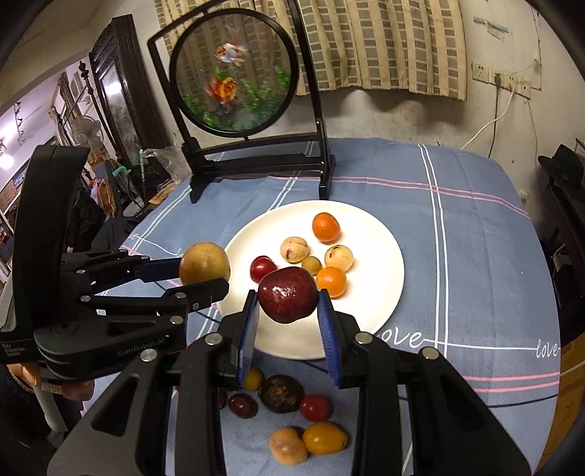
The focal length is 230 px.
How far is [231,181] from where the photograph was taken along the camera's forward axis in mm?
547

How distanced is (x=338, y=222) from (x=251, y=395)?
27.8 cm

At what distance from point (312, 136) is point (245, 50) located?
0.222m

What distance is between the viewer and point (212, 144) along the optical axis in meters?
1.338

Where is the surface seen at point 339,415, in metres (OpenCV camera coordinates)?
(0.052, 0.181, 0.175)

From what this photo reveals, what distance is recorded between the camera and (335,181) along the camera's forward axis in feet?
1.492

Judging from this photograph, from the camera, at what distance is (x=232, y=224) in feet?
1.366

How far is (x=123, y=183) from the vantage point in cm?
171.9

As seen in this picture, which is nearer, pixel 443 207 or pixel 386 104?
pixel 443 207

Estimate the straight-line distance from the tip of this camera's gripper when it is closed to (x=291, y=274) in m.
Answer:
0.025

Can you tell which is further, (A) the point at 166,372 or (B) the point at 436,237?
(B) the point at 436,237

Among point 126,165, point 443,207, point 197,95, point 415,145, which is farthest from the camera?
point 126,165

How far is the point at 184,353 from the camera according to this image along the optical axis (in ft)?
0.219

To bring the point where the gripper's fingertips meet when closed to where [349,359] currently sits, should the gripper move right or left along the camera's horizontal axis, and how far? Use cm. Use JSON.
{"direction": "right", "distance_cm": 2.0}

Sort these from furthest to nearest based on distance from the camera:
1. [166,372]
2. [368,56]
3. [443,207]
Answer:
1. [368,56]
2. [443,207]
3. [166,372]

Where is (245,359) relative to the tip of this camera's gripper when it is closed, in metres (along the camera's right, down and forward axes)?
(-0.018, 0.009, -0.054)

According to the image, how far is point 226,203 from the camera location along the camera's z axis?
0.487 m

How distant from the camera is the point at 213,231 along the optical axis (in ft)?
1.413

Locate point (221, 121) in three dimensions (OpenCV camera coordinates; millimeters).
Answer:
(-154, -265, 438)

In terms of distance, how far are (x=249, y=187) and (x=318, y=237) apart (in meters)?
0.253

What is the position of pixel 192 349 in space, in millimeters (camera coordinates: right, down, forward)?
(-35, 40, 69)

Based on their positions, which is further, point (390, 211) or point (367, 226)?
point (390, 211)

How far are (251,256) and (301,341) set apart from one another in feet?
0.517

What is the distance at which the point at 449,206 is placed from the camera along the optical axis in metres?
0.316

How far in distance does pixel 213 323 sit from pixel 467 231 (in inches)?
16.18

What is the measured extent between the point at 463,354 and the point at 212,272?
0.277 meters

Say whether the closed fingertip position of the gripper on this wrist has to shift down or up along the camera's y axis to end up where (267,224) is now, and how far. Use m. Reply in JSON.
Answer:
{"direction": "up", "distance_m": 0.061}
